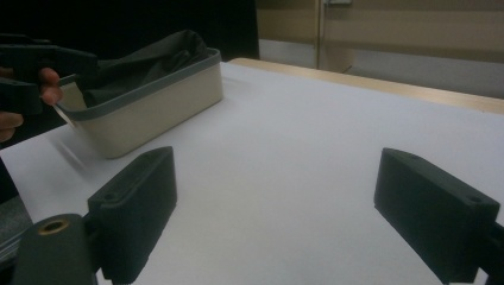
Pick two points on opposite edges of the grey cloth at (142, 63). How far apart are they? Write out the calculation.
Physical span: about 20.3 cm
Endpoints: (81, 90), (201, 38)
Span in the image = sqrt((201 - 81)^2 + (90 - 38)^2) = 131 px
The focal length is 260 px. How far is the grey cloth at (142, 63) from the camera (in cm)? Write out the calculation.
Distance = focal length * physical span / span in the image = 260 * 20.3 / 131 = 40.3 cm
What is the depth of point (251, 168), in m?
0.335
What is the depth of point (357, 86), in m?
0.531
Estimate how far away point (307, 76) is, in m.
0.598
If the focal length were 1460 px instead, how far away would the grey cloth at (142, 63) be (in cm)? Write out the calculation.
Distance = focal length * physical span / span in the image = 1460 * 20.3 / 131 = 226.2 cm
